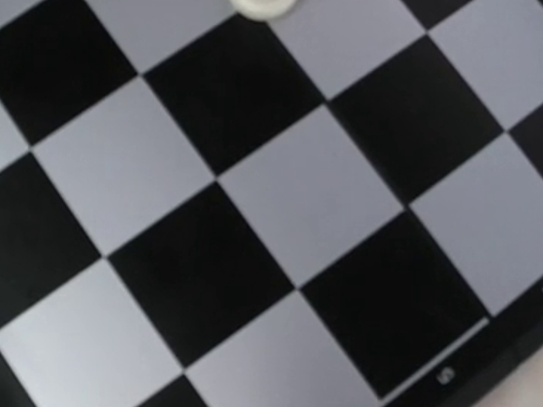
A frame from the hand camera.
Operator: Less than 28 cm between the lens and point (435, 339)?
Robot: Yes
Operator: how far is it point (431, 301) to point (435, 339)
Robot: 0.9 cm
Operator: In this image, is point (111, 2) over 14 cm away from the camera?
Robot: Yes
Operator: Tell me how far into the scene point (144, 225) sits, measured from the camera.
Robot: 17.1 cm
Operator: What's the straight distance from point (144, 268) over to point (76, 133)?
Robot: 3.6 cm
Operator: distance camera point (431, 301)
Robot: 17.2 cm
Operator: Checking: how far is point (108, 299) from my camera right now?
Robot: 16.7 cm
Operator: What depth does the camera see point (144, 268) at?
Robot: 16.9 cm
